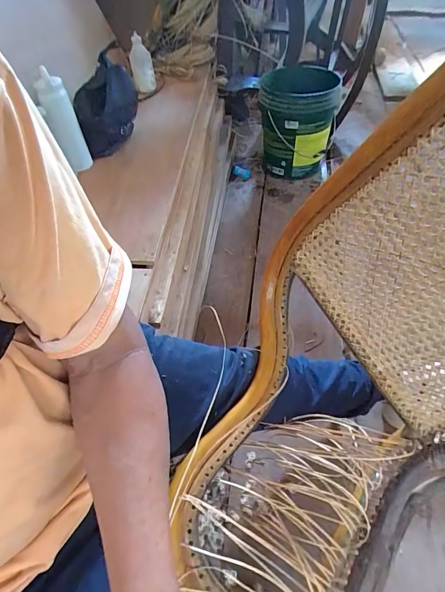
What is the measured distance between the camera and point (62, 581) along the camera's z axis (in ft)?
1.12

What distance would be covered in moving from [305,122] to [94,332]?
1.20 m

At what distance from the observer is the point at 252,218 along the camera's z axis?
4.447ft

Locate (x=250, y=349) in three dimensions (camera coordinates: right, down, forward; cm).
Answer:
(4.6, 8.9, 57.7)

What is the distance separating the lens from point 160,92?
127.3 centimetres

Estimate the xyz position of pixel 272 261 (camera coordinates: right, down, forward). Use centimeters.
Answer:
(8.2, -5.6, 58.0)

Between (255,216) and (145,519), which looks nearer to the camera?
(145,519)

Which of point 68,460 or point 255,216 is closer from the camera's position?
point 68,460

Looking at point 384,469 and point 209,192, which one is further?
point 209,192

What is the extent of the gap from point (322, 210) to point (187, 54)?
1.23 metres

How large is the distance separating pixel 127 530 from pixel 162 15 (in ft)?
5.55

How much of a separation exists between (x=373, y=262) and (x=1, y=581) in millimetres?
516

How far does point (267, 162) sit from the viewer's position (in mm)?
1471

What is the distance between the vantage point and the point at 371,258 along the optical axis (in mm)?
463

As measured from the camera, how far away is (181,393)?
504 mm

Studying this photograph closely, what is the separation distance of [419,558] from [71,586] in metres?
0.62

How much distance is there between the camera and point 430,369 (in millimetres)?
480

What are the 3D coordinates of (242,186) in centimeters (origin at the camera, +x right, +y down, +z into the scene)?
(8.3, -44.9, 143.6)

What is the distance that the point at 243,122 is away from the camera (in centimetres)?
165.7

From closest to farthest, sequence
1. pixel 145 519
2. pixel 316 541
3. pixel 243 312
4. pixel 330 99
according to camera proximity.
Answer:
1. pixel 145 519
2. pixel 316 541
3. pixel 243 312
4. pixel 330 99

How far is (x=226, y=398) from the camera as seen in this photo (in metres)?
0.54

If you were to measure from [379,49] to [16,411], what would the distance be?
2.45 metres

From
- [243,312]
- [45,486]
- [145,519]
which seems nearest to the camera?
[145,519]
